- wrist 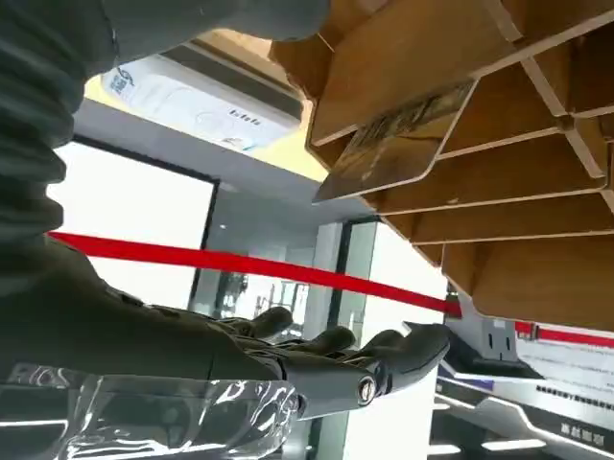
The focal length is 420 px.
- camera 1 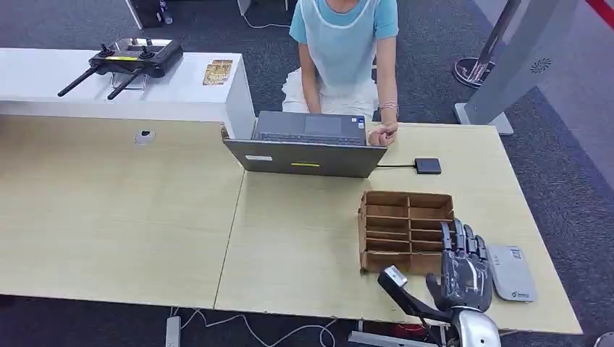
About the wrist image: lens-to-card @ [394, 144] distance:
127 mm
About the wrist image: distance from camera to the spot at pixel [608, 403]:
5629 mm
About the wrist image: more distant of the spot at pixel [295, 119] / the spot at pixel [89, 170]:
The spot at pixel [89, 170]
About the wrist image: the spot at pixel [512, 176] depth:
148 mm
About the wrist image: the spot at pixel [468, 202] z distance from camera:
160 mm
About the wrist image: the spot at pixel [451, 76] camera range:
123 mm
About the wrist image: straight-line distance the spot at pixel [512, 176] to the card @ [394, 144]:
53 mm
